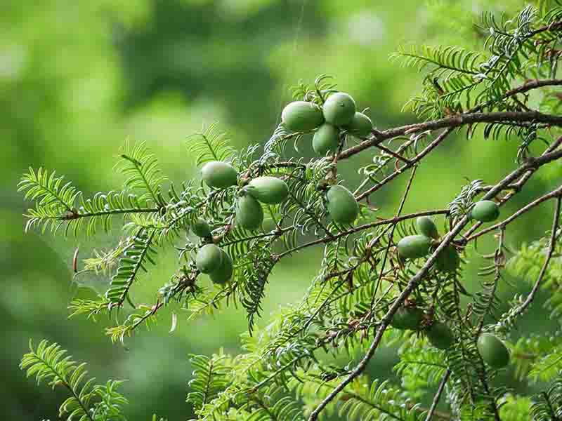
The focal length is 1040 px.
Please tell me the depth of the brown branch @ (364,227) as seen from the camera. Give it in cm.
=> Around 72.4 cm
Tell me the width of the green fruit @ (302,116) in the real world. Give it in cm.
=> Around 1.9 cm
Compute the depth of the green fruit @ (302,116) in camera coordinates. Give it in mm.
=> Around 671 mm
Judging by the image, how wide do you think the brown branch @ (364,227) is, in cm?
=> Around 0.3 cm
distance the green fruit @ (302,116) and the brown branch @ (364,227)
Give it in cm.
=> Around 10.0 cm
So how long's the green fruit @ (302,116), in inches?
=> Around 1.1 in
